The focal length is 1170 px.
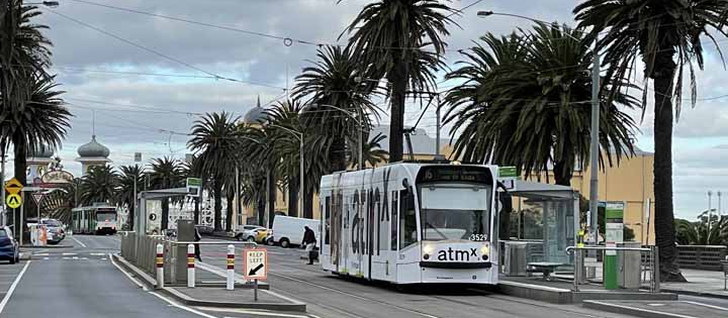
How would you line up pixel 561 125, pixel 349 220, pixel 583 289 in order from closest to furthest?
pixel 583 289 → pixel 349 220 → pixel 561 125

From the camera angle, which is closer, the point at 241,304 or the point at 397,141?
the point at 241,304

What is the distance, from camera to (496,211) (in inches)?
1127

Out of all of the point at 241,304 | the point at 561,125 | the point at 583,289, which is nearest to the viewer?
the point at 241,304

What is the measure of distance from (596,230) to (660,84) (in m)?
5.11

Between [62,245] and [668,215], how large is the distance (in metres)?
47.9

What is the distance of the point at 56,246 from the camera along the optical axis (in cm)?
7240

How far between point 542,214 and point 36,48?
3107 centimetres

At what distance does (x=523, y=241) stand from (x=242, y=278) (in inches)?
364

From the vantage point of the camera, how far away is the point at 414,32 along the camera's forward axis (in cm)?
4797

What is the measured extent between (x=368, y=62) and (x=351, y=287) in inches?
716

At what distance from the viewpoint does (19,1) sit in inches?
1106

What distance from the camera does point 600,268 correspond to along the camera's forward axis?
143ft

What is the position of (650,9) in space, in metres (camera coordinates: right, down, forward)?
(8.96, -4.67, 36.52)

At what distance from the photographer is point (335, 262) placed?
35.6m

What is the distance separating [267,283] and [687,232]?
2820 cm

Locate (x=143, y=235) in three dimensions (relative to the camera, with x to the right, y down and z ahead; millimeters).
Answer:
(-7422, 2581, 39236)

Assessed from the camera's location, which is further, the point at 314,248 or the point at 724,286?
the point at 314,248

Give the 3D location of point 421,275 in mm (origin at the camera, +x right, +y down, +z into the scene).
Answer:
(1355, 2757, 27704)

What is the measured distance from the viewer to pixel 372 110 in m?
68.1

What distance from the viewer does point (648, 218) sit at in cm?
4242

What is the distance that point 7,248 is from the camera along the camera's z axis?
45381 mm

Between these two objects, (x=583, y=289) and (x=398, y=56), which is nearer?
(x=583, y=289)
